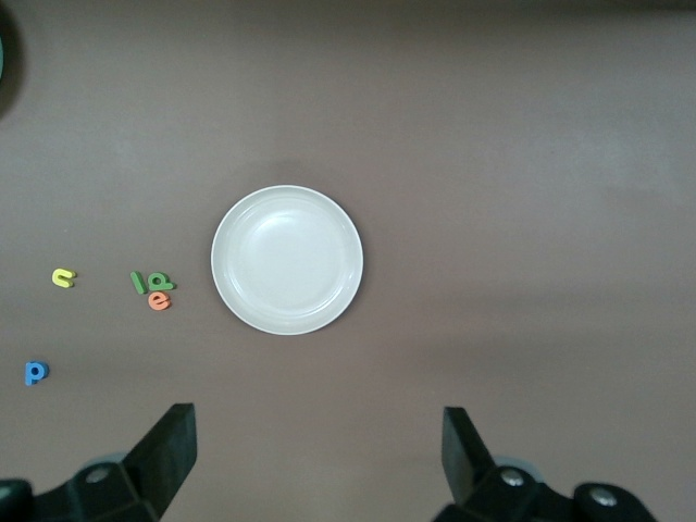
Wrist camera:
The plate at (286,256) - right of the hand or not?
1. Yes
2. No
=> 2
To have my jaws aim straight at the plate, which way in my camera view: up or down?
1. down
2. up
=> 2
How far ahead along the tool axis is the plate from the TCP?
1. 78.7 inches
2. 16.4 inches
3. 7.5 inches
4. 35.9 inches
=> 2
